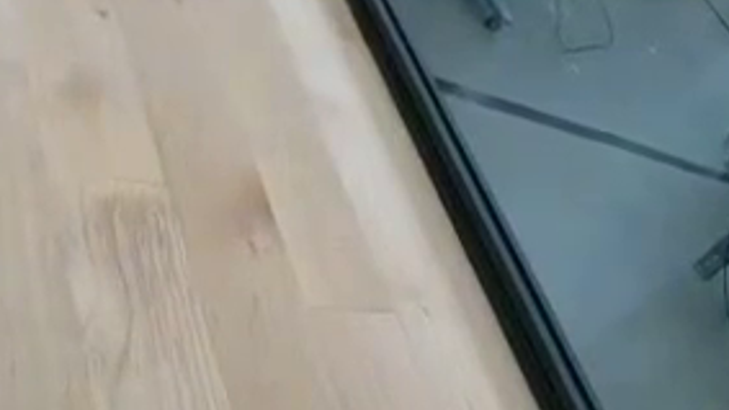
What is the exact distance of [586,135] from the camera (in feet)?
9.490

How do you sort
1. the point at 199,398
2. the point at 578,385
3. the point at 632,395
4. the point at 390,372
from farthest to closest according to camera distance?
1. the point at 632,395
2. the point at 578,385
3. the point at 390,372
4. the point at 199,398

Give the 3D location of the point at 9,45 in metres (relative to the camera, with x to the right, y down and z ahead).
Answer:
(-0.141, -0.062, 0.355)

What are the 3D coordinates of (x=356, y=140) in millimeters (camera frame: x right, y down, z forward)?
(-3, -33, 448)

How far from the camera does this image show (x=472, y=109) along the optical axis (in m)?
2.538

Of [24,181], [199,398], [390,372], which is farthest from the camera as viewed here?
[390,372]

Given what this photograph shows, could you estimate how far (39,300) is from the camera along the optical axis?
27.9cm

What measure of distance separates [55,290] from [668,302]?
7.731 feet

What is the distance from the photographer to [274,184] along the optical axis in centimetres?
38.6

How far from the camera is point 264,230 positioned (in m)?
0.361

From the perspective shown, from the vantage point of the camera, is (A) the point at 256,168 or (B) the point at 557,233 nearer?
(A) the point at 256,168

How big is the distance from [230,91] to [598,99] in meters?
2.934

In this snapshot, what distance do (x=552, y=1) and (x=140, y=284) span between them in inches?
139.06

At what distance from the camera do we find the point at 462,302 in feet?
1.311

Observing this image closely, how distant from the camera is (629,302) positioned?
7.460ft

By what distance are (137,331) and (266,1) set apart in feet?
0.843

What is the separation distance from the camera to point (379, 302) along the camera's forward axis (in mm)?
369

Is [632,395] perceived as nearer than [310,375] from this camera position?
No

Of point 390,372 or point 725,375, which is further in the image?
point 725,375

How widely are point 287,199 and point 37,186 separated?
4.27 inches

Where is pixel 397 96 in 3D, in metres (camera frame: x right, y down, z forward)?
(0.021, -0.061, 0.495)

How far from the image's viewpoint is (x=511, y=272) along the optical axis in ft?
1.352

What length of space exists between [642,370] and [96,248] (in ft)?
6.529
